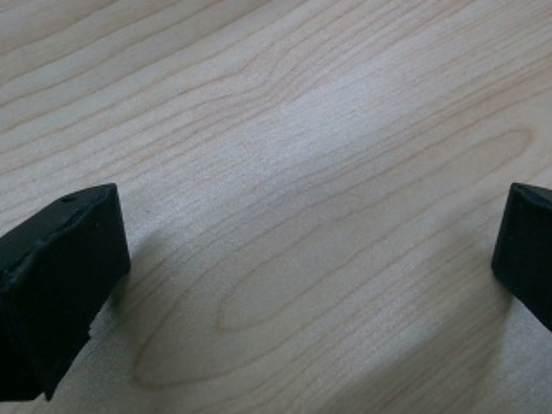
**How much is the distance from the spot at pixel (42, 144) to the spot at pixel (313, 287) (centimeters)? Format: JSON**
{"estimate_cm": 8.9}

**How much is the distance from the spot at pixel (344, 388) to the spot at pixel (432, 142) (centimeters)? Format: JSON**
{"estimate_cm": 7.3}

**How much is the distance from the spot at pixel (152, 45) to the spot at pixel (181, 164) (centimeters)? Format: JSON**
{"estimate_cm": 4.6}

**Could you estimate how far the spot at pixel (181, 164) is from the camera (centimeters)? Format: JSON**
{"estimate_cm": 10.9}

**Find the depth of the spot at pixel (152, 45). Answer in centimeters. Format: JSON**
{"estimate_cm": 12.4}

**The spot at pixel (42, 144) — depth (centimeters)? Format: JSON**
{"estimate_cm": 11.2}

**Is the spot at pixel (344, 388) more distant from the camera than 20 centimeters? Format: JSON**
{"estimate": false}

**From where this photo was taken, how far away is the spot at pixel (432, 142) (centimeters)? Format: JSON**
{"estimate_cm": 11.1}

